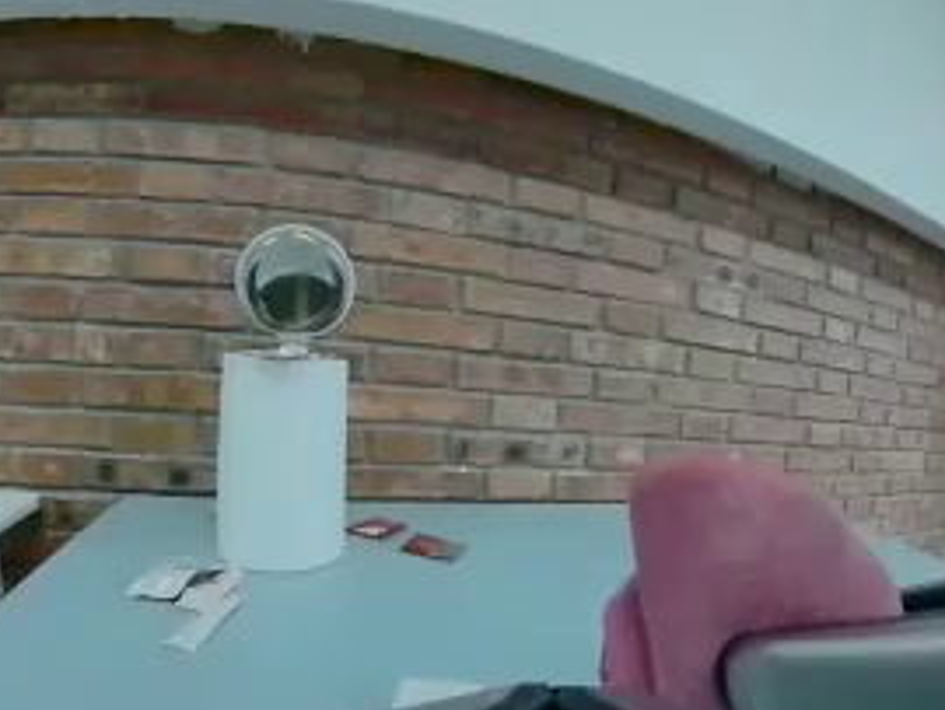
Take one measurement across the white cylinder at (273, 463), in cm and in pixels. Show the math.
Real size ~ 12.2 cm
Endpoints: (222, 463), (344, 463)
Size in the image = 344 - 222 = 122 px
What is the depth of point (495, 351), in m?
0.800
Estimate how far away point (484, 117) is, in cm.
73.7
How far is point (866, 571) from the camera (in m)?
0.121
